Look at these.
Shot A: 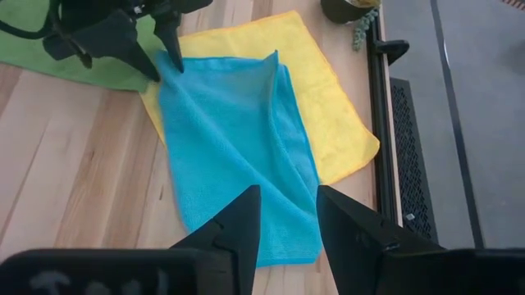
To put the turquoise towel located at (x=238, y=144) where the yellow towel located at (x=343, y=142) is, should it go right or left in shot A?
Right.
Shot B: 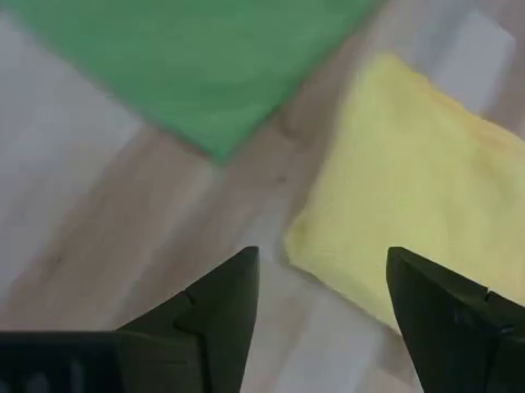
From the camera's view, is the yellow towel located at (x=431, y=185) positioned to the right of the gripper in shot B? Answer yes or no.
Yes.
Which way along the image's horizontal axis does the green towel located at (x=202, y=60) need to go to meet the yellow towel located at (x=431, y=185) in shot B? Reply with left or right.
Right.
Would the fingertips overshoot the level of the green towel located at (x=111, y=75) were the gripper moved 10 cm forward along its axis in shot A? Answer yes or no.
No.
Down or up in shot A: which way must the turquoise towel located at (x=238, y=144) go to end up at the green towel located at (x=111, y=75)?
Up.
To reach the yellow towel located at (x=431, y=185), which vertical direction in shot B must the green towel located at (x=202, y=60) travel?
Down.
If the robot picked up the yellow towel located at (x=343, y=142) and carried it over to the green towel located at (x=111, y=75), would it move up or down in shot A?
Up.
